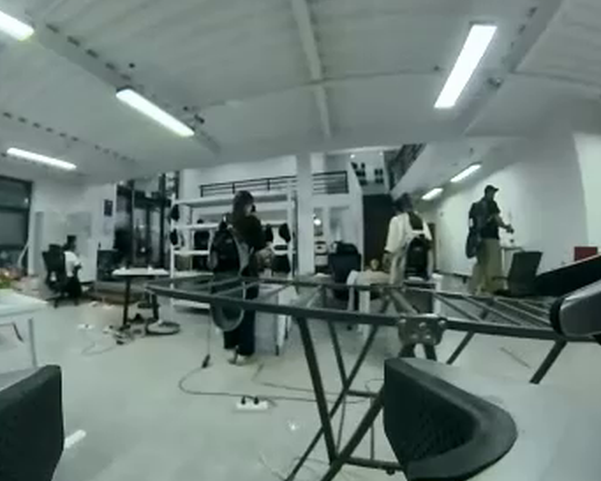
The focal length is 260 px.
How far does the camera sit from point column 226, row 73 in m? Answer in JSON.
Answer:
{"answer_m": 2.4}
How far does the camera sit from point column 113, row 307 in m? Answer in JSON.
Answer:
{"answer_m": 3.7}
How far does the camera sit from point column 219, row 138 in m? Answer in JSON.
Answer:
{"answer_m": 4.0}
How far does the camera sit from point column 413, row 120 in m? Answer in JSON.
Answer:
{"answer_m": 3.7}
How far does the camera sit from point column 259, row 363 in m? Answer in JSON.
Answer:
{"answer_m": 2.3}
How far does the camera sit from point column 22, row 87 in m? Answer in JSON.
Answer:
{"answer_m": 1.6}
